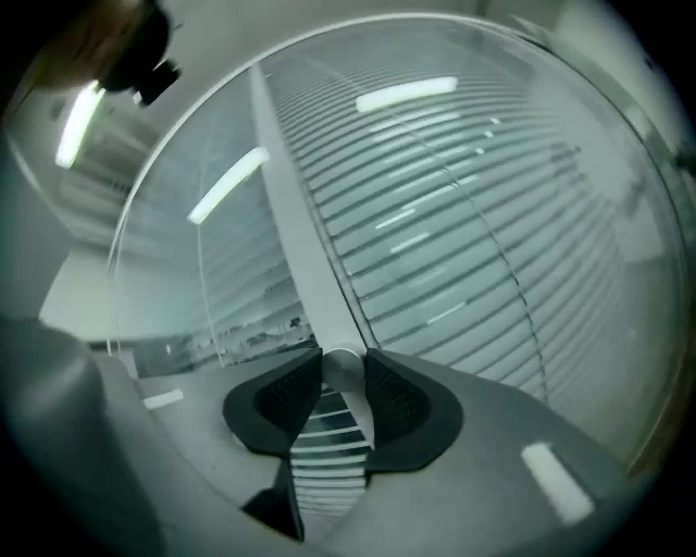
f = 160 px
> Give the pixel coordinates of the small round silvery knob. If something is missing from the image, reply "skip".
340,367
